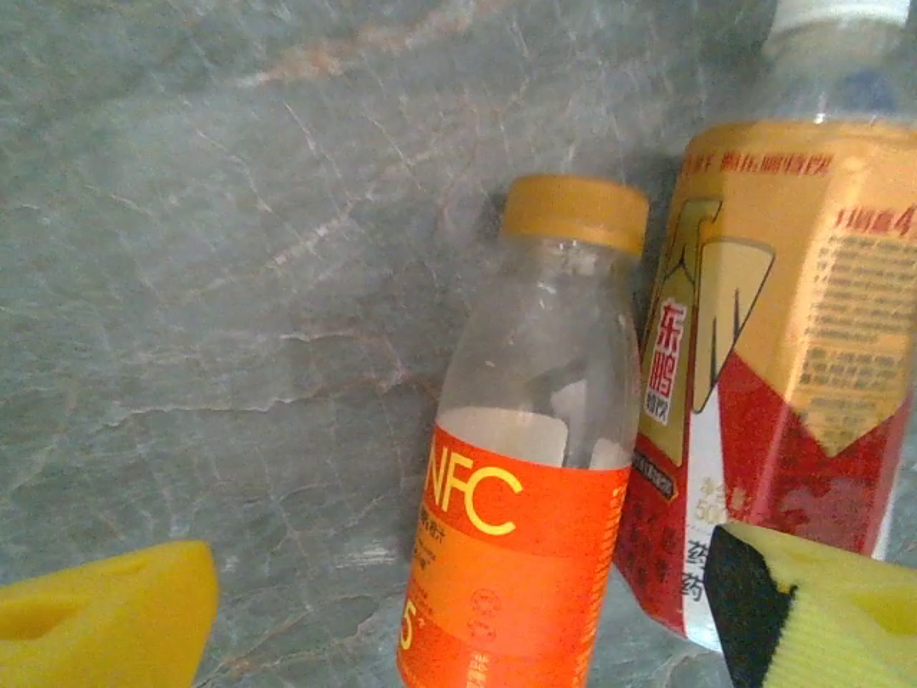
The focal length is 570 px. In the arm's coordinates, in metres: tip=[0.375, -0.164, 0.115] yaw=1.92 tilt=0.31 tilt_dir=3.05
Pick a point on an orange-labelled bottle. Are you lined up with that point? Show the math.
Orange-labelled bottle: pixel (525, 500)
Where the gripper would land: (429, 430)
Gap right in the picture ~ 0.021 m
Gap up in the picture ~ -0.012 m
Picture right, in the arm's axes = (cos(yaw), sin(yaw)) = (cos(1.92), sin(1.92)) = (-0.342, 0.940)
Picture up, in the arm's axes = (-sin(yaw), cos(yaw)) = (-0.940, -0.342)
Move = gap right * picture right + gap up * picture up = 0.021 * (-0.342, 0.940) + (-0.012) * (-0.940, -0.342) = (0.004, 0.024) m
Target = tip + move = (0.375, -0.164) + (0.004, 0.024) = (0.379, -0.140) m
Length of the move = sqrt(0.004**2 + 0.024**2) = 0.024 m
Lined up (within 0.02 m)? 0.024 >= 0.02, so no
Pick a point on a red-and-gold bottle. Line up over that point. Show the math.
Red-and-gold bottle: pixel (783, 371)
Where the gripper would land: (429, 430)
Gap right in the picture ~ 0.082 m
Gap up in the picture ~ 0.019 m
Picture right, in the arm's axes = (cos(yaw), sin(yaw)) = (cos(1.92), sin(1.92)) = (-0.342, 0.940)
Picture up, in the arm's axes = (-sin(yaw), cos(yaw)) = (-0.940, -0.342)
Move = gap right * picture right + gap up * picture up = 0.082 * (-0.342, 0.940) + 0.019 * (-0.940, -0.342) = (-0.046, 0.071) m
Target = tip + move = (0.375, -0.164) + (-0.046, 0.071) = (0.329, -0.093) m
Length of the move = sqrt((-0.046)**2 + 0.071**2) = 0.085 m
Lined up before the move (within 0.02 m)? 0.085 >= 0.02, so no
